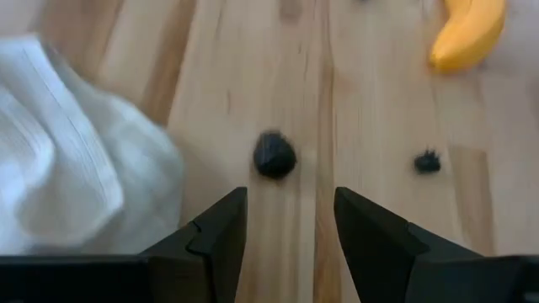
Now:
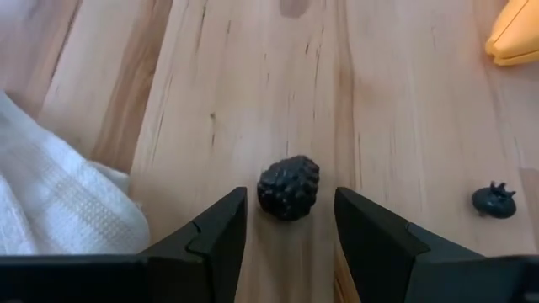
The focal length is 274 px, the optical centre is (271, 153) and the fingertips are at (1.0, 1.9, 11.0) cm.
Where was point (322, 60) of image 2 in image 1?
[311, 58]
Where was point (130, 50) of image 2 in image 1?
[163, 42]
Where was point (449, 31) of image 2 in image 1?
[404, 43]
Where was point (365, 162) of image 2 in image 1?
[340, 133]
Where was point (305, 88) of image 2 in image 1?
[297, 79]
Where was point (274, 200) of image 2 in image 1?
[267, 161]
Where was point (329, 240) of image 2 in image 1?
[311, 196]
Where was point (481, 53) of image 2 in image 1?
[426, 60]
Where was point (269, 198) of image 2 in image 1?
[263, 160]
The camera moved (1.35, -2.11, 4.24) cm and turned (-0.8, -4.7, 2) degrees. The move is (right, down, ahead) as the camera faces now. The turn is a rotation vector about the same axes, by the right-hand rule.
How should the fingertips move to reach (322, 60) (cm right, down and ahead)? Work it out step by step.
Same point in image 1: (311, 58)
Lens distortion: small
Corrected for the turn = (311, 58) rotated by (0.8, 4.7, -2) degrees = (331, 50)
Parallax in y = 50 - 60 = -10 px
Pixels from centre = 50 - 153 = -103 px
Depth = (focal length * move down - pixels from centre * move ahead) / parallax = (274 * (-2.11) - (-103) * 4.24) / (-10) = (-578.14 - (-436.72)) / (-10) = -141.42 / (-10) = 14.1 cm
Right of the camera = (x - centre x) * depth / focal length = (322 - 271) * 14.1 / 274 = 2.6 cm
Down from the camera = (y - centre y) * depth / focal length = (60 - 153) * 14.1 / 274 = -4.8 cm
Offset = (right, down, depth) - fingertips = (2.6, -4.8, 14.1) - (1.0, 1.9, 11.0) = (1.6, -6.7, 3.1) cm
Is that point where the fingertips would close? no
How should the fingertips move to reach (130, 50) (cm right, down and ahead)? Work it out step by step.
Same point in image 1: (163, 42)
Lens distortion: small
Corrected for the turn = (163, 42) rotated by (0.8, 4.7, -2) degrees = (184, 44)
Parallax in x = 184 - 130 = 54 px
Pixels from centre = 184 - 271 = -87 px
Depth = (focal length * move right - pixels from centre * move ahead) / parallax = (274 * 1.35 - (-87) * 4.24) / 54 = (369.9 - (-368.88)) / 54 = 738.78 / 54 = 13.7 cm
Right of the camera = (x - centre x) * depth / focal length = (130 - 271) * 13.7 / 274 = -7.0 cm
Down from the camera = (y - centre y) * depth / focal length = (50 - 153) * 13.7 / 274 = -5.1 cm
Offset = (right, down, depth) - fingertips = (-7.0, -5.1, 13.7) - (1.0, 1.9, 11.0) = (-8.0, -7.0, 2.7) cm
Is that point where the fingertips would close? no
